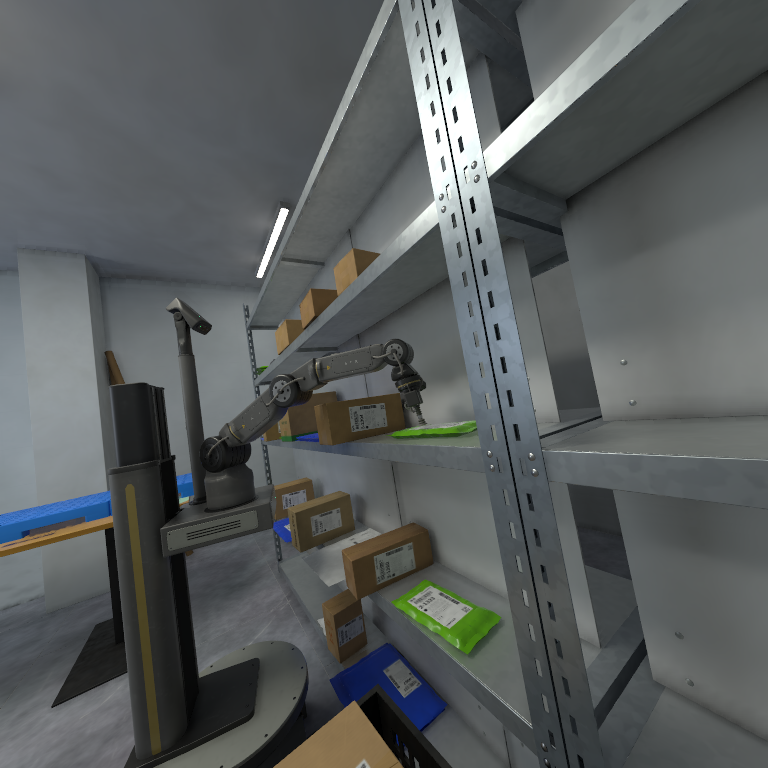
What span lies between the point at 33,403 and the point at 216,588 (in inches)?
75.60

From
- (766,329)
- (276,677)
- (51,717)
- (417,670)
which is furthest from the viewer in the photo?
(51,717)

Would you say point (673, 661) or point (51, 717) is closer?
point (673, 661)

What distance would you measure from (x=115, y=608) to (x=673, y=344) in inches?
102.58

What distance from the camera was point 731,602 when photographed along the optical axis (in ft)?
1.387

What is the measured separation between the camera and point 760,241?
15.07 inches

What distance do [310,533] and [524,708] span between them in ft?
3.036

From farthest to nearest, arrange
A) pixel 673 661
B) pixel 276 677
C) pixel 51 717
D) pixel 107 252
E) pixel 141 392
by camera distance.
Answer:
pixel 107 252 → pixel 51 717 → pixel 276 677 → pixel 141 392 → pixel 673 661

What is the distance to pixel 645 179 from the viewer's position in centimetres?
46.9

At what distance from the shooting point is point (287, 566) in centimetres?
210.2

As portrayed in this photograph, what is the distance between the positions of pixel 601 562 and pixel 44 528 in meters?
2.961

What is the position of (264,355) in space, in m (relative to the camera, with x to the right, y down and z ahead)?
(-1.405, -0.335, 3.539)

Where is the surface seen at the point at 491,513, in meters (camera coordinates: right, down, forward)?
(0.276, 0.333, 0.774)

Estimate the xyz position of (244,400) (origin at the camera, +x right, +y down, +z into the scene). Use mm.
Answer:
(-1556, 184, 3357)

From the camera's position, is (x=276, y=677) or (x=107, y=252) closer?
(x=276, y=677)

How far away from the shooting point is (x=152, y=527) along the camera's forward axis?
836 millimetres

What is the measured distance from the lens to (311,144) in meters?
1.840

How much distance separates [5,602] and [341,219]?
3.725 m

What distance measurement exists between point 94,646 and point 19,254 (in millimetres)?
2787

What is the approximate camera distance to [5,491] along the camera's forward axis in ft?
7.766

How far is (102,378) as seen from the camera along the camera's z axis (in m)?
2.584

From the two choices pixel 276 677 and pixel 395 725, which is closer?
pixel 395 725

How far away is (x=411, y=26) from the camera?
0.531 metres
